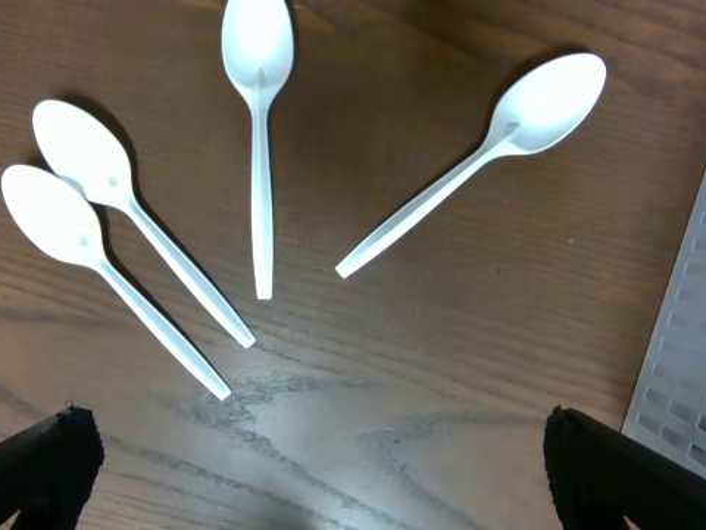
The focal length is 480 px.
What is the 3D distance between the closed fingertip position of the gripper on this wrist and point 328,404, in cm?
17.8

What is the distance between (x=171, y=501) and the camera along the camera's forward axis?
26.9 cm

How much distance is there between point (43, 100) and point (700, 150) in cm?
35.6

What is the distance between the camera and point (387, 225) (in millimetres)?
260

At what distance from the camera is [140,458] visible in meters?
0.27

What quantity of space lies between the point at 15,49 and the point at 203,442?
9.58 inches

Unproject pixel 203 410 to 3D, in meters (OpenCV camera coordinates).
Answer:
(-0.085, 0.082, 0.265)

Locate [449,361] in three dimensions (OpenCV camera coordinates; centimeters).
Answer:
(5.3, 5.3, 26.8)

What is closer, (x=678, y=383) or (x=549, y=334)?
(x=678, y=383)

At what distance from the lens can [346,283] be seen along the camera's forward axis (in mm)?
263

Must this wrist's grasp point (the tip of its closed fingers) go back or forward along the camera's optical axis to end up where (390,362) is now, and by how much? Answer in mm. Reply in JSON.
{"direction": "forward", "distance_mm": 172}

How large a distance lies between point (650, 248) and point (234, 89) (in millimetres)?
240

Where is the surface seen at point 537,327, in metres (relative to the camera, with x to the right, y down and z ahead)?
(0.100, 0.034, 0.269)

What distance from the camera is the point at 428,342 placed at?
10.52 inches

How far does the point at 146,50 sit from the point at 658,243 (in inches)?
11.63

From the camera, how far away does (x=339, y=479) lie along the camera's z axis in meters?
0.27

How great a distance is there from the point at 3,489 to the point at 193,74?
0.23 m

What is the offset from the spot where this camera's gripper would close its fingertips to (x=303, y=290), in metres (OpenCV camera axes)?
(-0.019, -0.020, 0.168)

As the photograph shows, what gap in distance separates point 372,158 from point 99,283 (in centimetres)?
16.8

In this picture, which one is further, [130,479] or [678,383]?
[130,479]

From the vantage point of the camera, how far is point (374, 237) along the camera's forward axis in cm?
26.0

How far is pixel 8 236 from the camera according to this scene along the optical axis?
0.834 feet

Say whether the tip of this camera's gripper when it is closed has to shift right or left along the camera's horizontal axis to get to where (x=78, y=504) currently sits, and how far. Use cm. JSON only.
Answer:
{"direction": "left", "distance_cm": 4.3}

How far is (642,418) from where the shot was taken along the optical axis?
25.8 centimetres
